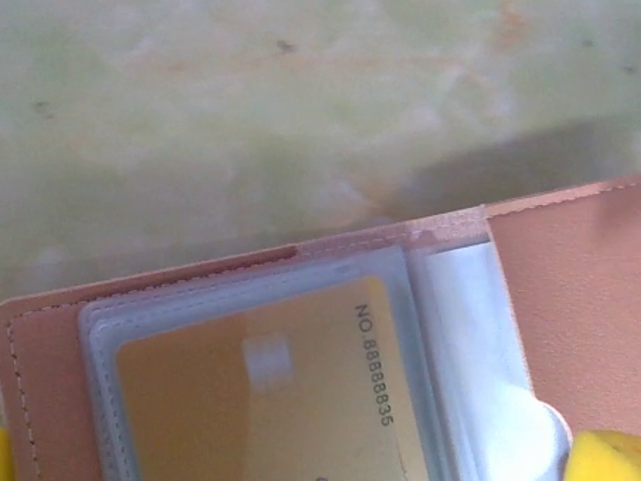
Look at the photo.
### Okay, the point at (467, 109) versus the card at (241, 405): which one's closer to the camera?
the card at (241, 405)

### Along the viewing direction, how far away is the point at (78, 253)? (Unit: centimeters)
about 10.3 centimeters

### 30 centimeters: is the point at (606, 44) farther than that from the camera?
nope

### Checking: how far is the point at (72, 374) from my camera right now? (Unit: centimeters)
about 9.4 centimeters

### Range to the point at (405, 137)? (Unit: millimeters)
about 134 millimeters

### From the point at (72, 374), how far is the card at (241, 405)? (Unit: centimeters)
about 3.0 centimeters

